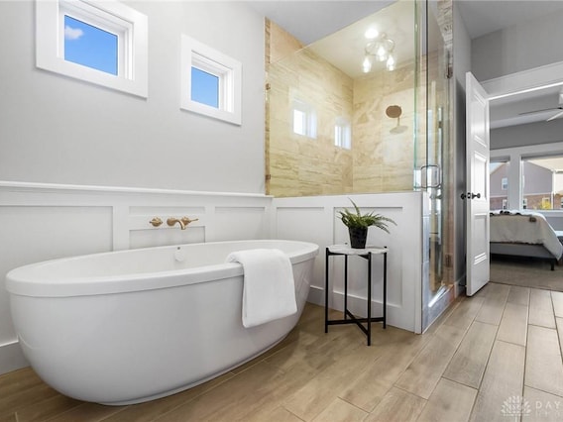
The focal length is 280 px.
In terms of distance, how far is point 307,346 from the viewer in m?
1.64

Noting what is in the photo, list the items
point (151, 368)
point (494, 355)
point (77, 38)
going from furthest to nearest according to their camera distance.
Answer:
point (77, 38), point (494, 355), point (151, 368)

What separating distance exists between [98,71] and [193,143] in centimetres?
72

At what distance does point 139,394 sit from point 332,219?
1.61m

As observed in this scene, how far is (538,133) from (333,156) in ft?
16.9

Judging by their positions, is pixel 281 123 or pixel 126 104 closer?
pixel 126 104

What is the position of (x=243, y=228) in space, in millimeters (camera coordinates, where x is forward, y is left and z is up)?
(2554, 337, -155)

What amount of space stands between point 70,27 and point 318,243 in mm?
2153

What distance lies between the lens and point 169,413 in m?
1.12

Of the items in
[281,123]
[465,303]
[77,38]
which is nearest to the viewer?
[77,38]

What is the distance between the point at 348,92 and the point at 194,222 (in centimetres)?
233

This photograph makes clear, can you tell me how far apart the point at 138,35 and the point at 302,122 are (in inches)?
64.8

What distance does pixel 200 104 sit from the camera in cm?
229

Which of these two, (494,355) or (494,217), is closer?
(494,355)

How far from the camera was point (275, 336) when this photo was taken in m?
1.55

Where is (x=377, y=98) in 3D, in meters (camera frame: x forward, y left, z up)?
(3.03, -1.05, 1.23)

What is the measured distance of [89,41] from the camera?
182 centimetres

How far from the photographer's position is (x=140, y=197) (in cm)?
193

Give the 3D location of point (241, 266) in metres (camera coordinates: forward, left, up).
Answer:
(1.28, 0.18, -0.25)

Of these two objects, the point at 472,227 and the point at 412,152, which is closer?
the point at 412,152

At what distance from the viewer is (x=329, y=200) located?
226 centimetres

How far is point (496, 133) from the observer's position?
5974mm

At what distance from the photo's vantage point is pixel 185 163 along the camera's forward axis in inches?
87.1
